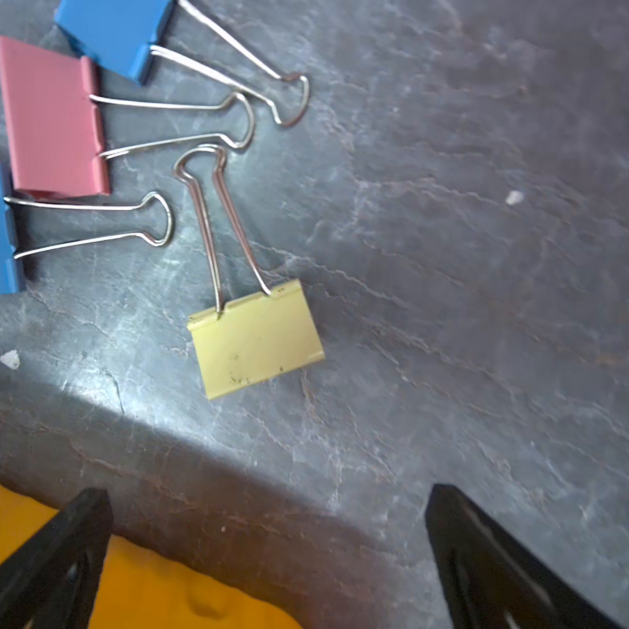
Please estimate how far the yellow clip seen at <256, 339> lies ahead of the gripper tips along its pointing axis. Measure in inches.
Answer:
2.5 inches
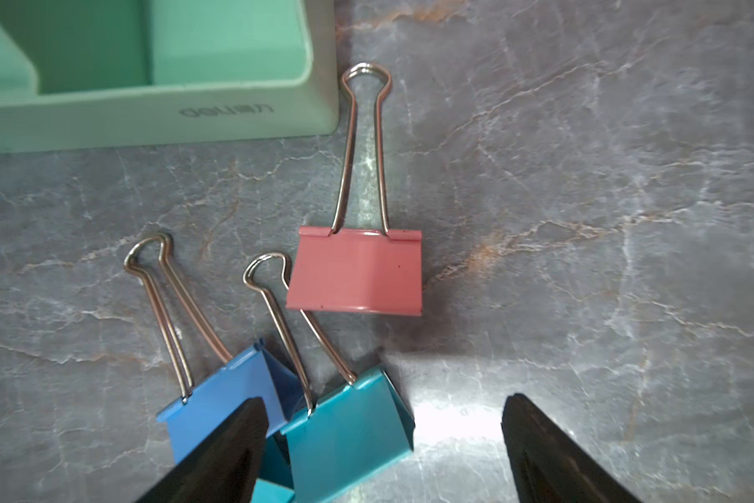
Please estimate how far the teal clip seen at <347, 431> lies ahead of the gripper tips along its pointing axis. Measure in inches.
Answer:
0.4 inches
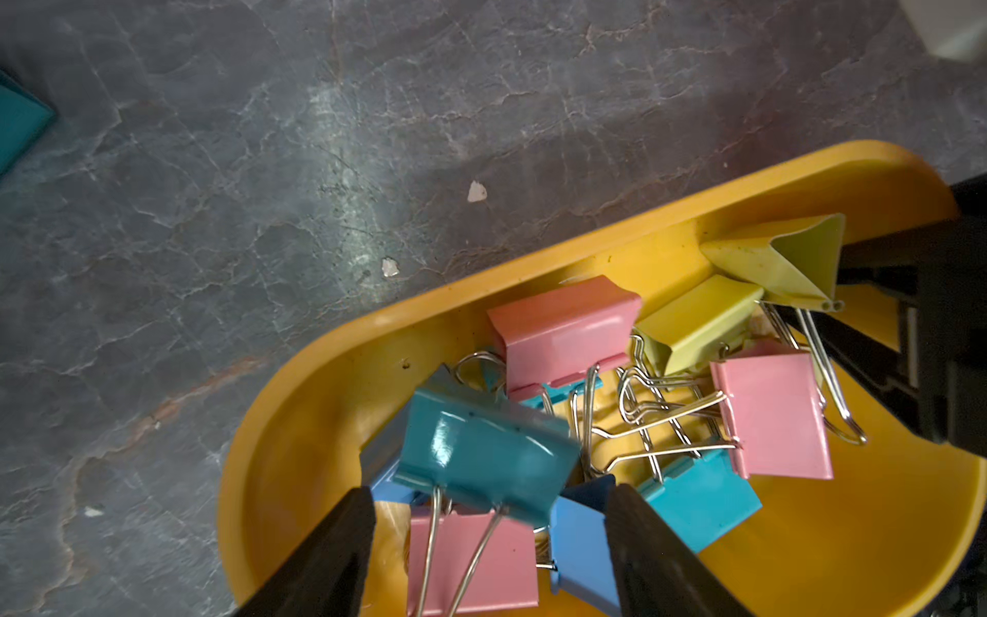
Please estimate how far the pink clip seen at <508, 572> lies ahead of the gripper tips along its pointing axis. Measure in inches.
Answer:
0.4 inches
